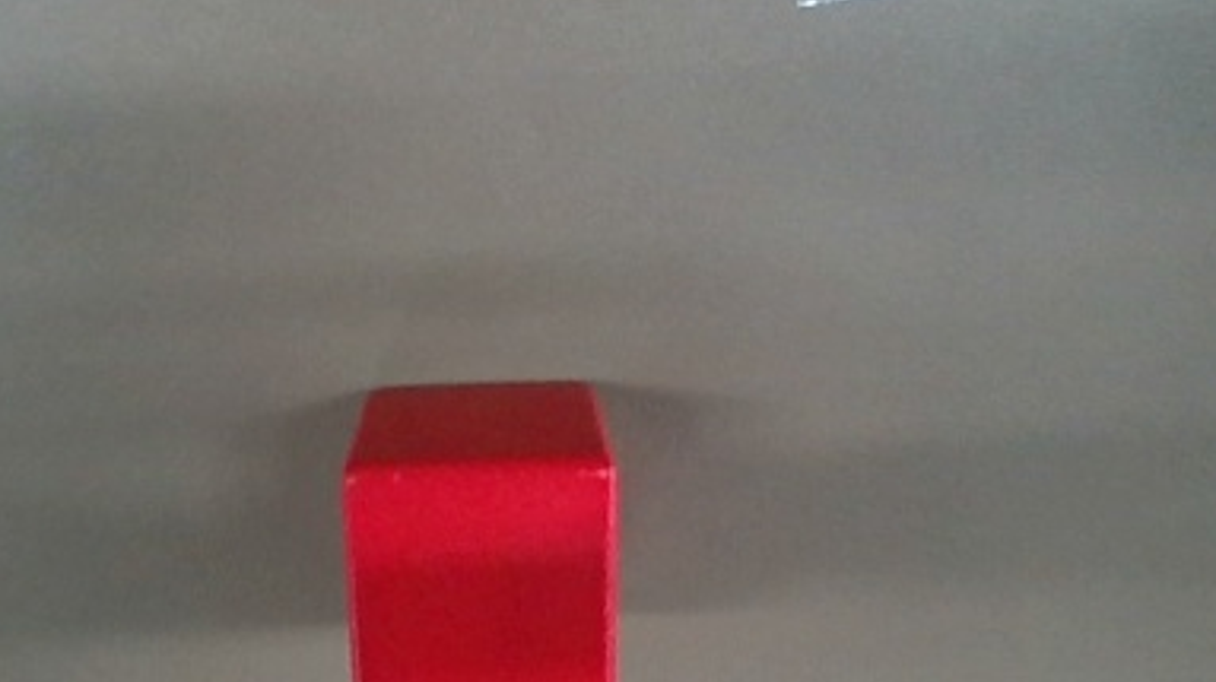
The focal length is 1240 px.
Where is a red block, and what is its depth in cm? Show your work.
Position in the image: (484, 515)
Edges: (348, 547), (618, 540)
Size in pixels = sqrt((618 - 348)^2 + (547 - 540)^2) = 270 px
Real size: about 4.9 cm
Depth = focal length * real size / size in pixels = 1240 * 4.9 / 270 = 22.5 cm
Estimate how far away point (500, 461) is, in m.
0.222
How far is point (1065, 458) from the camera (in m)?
0.263
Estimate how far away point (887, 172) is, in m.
0.248
